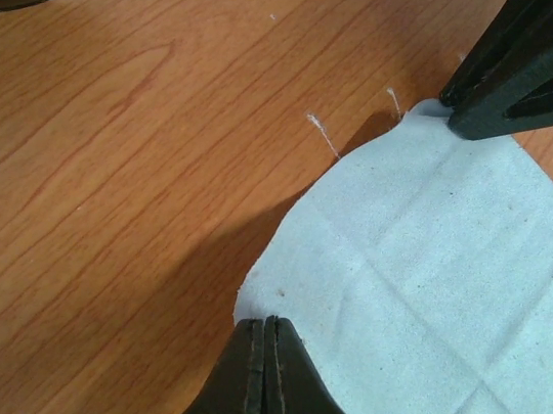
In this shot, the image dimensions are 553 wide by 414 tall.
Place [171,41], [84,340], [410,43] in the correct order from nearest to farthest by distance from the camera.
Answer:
[84,340], [171,41], [410,43]

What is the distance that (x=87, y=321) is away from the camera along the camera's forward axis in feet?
0.365

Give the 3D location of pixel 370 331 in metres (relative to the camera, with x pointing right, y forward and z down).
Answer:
(0.029, 0.128, 0.039)

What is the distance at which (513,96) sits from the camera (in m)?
0.120

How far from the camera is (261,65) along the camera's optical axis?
137 mm

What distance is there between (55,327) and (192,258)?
0.042 meters

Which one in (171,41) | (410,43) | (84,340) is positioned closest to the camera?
(84,340)

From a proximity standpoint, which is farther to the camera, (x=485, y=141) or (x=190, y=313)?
(x=485, y=141)

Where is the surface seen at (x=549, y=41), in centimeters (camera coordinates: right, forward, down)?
(6.9, 10.3, -4.2)

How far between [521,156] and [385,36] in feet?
0.223

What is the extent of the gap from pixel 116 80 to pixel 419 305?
0.122m

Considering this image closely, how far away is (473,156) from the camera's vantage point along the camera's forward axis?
0.482 feet

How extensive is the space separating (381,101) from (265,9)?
0.173 ft

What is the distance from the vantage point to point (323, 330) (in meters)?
0.125

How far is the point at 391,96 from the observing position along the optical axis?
146 millimetres

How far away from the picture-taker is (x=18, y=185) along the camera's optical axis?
113 millimetres

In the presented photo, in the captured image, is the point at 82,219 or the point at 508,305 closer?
the point at 82,219

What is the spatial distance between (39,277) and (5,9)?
85mm

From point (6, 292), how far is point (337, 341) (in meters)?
0.097

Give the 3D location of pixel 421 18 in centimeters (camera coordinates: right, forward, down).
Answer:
(5.6, 15.5, -7.3)

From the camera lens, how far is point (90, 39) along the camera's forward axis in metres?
0.125

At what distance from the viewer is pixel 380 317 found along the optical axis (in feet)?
0.425

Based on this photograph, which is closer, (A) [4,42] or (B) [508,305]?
(A) [4,42]
